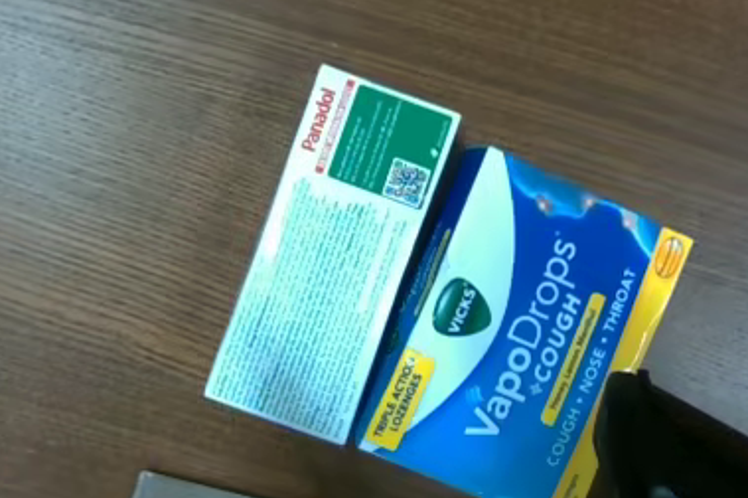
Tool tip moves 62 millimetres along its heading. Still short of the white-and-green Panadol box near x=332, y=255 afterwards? Yes
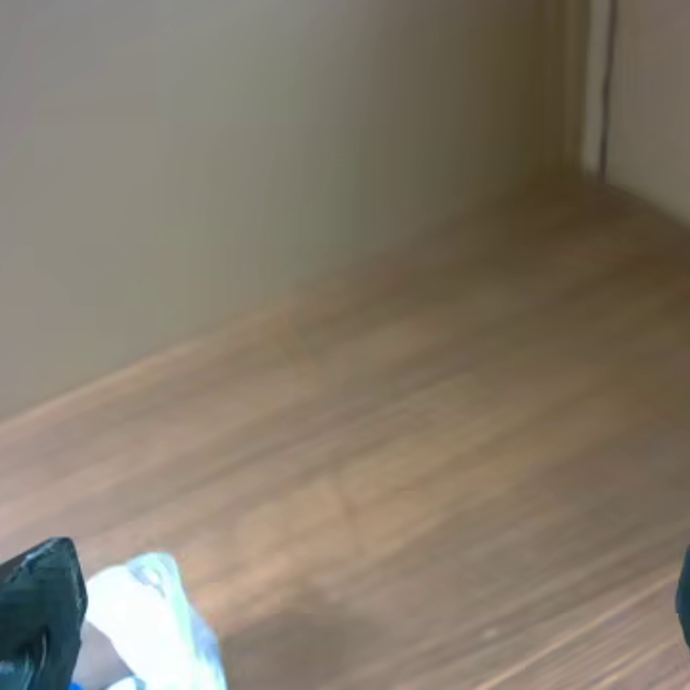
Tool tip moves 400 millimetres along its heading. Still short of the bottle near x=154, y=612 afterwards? No
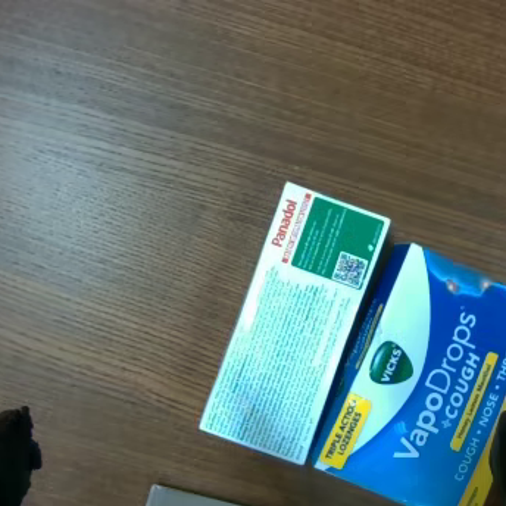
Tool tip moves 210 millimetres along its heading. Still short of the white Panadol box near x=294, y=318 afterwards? No
